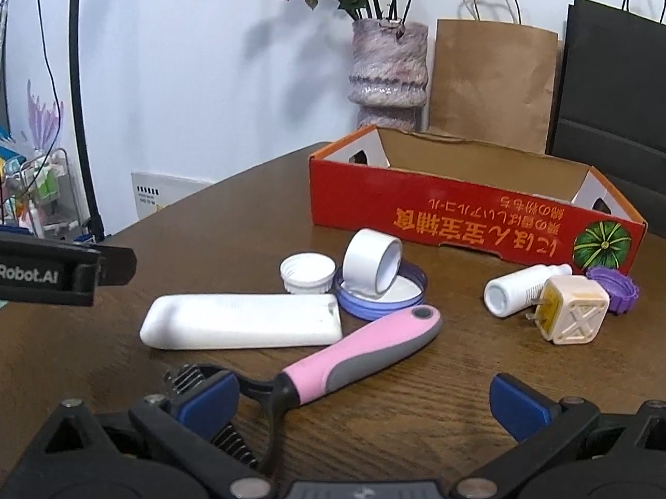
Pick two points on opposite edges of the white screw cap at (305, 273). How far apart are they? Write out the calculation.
True size ~ 4.2 cm
Endpoints: (280, 273), (335, 273)
Size in pixels = 335 - 280 = 55 px
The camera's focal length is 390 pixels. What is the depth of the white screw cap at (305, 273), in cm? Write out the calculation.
Distance from the camera = focal length * true size / size in pixels = 390 * 4.2 / 55 = 29.8 cm
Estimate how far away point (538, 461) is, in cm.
6.3
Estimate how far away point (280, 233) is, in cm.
37.7
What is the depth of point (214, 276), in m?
0.308
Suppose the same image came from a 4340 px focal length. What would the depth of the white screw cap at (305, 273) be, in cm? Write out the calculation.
Distance from the camera = focal length * true size / size in pixels = 4340 * 4.2 / 55 = 331.4 cm
